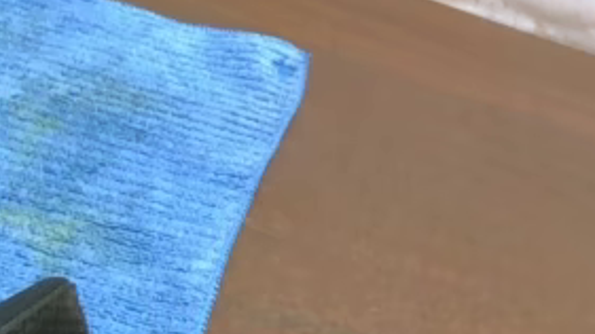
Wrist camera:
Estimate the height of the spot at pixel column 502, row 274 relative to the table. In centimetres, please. 0.0
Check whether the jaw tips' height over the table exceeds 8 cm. yep
